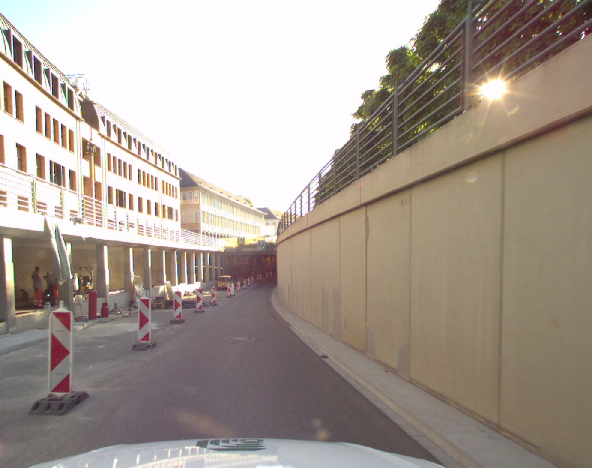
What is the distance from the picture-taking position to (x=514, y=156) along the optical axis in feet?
13.6

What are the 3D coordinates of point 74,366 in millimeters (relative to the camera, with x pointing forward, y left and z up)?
(4713, 2809, -1640)

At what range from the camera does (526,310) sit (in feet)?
12.7

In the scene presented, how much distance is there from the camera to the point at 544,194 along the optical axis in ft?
12.3

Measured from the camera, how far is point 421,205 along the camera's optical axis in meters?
5.88

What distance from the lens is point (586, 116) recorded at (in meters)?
3.40

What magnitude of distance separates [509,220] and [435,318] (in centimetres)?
169

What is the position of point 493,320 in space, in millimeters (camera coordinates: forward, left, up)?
(4294, -1832, -841)

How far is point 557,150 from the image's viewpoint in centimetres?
363

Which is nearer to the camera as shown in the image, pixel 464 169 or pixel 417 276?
pixel 464 169

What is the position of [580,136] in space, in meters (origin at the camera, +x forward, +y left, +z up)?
(3.43, -1.95, 0.65)

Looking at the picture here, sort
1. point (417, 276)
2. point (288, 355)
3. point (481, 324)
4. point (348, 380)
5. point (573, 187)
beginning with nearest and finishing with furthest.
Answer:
point (573, 187) → point (481, 324) → point (417, 276) → point (348, 380) → point (288, 355)

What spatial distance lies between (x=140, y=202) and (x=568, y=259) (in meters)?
57.6

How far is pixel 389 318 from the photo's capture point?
691cm

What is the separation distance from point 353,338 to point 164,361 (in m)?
3.93

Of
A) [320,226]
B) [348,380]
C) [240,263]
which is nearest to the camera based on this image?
[348,380]

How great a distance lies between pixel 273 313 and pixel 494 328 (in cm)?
1588

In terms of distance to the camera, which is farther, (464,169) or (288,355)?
(288,355)

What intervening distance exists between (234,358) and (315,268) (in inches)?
222

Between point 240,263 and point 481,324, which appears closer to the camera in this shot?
point 481,324

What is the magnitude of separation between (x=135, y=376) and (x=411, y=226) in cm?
479

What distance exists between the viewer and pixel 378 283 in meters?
7.43

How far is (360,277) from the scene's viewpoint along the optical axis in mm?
8442
